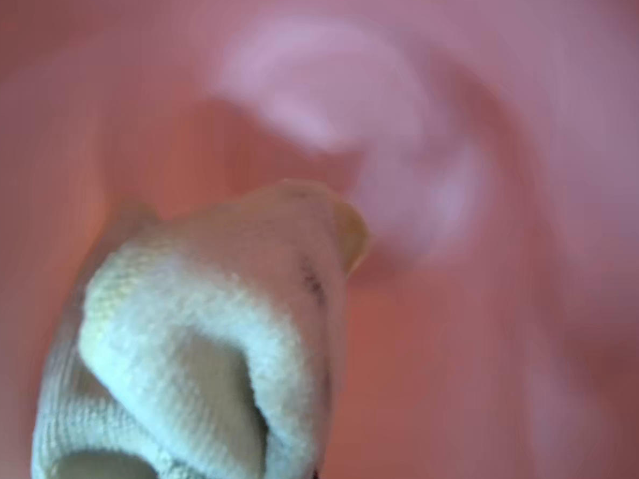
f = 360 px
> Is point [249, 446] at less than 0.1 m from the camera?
yes
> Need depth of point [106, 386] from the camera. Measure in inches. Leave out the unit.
2.6
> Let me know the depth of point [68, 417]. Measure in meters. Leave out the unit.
0.071
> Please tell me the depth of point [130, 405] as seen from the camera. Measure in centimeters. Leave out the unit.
6.6
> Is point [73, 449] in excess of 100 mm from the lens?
no
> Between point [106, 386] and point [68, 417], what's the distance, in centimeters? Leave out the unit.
1.5
